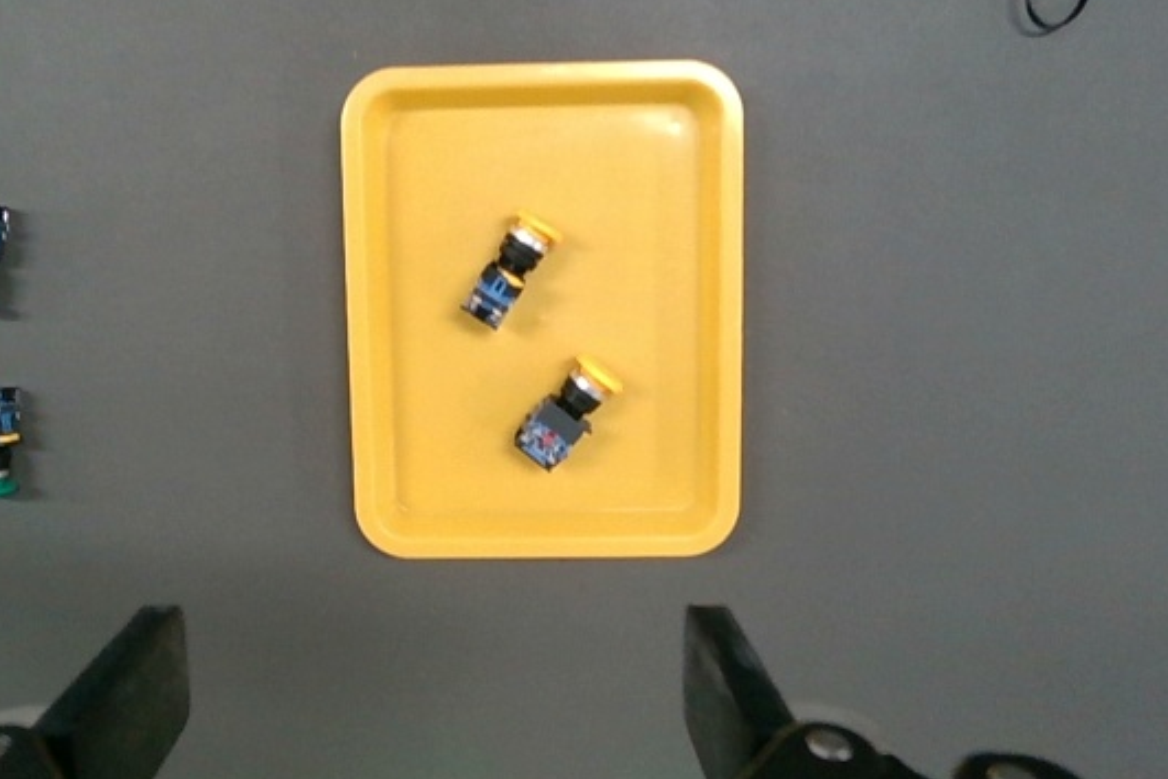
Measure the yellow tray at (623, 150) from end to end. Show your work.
Physical size ~ 33.1 cm
Edges: (542, 64), (542, 555)
Apparent size = 555 - 64 = 491 px
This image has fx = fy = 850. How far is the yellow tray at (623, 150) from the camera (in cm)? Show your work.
Distance from the camera = focal length * physical size / apparent size = 850 * 33.1 / 491 = 57.3 cm
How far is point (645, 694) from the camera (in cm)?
62.3
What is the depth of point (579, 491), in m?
0.610
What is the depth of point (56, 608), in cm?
64.3
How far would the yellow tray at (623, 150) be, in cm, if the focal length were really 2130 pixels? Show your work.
Distance from the camera = focal length * physical size / apparent size = 2130 * 33.1 / 491 = 143.6 cm
